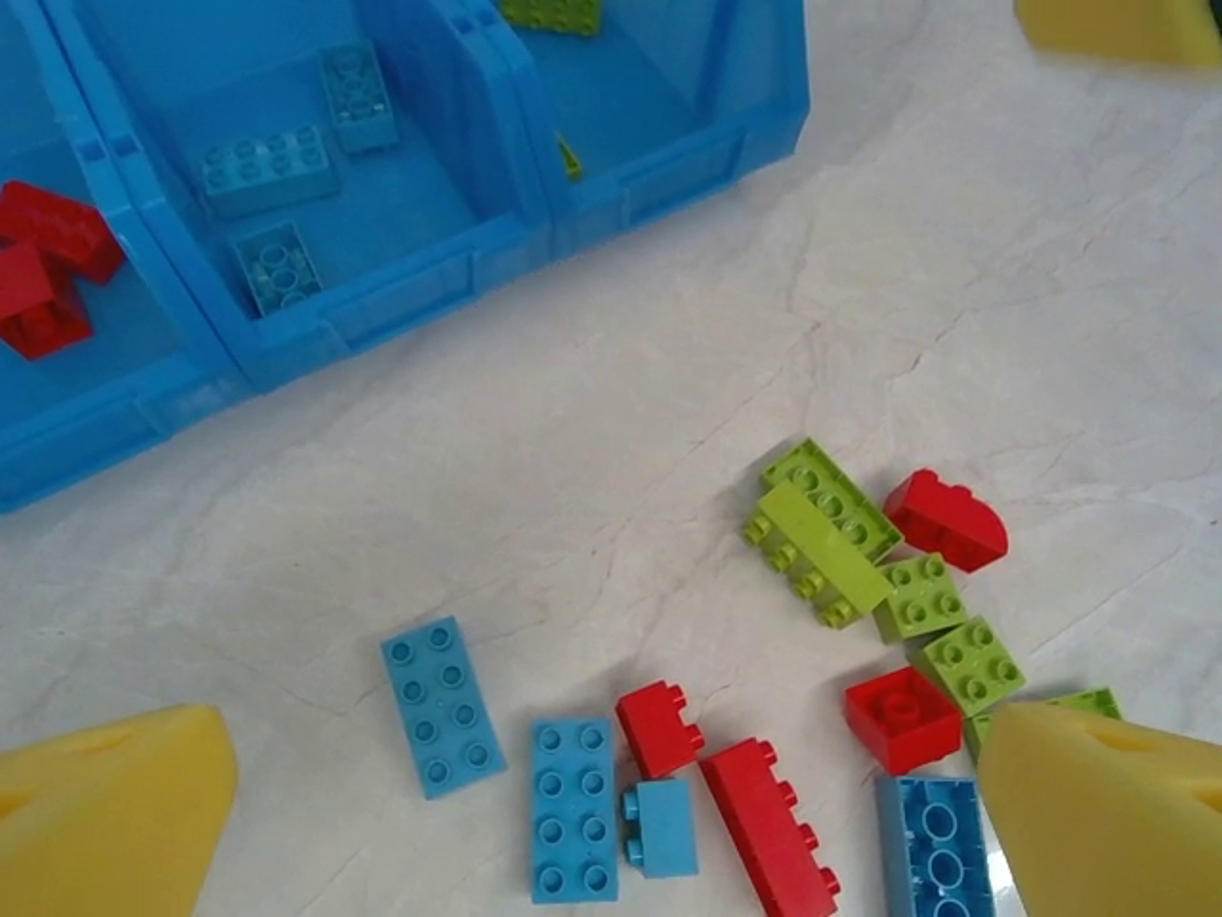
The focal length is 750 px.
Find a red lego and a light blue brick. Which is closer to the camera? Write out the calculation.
Red lego: at (940, 516), depth ≈ 32.2 cm
Light blue brick: at (659, 845), depth ≈ 26.5 cm
Depths: 26.5 < 32.2
Closer to the camera: light blue brick
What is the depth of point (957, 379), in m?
0.387
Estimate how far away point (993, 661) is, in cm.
30.9
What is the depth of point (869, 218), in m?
0.428
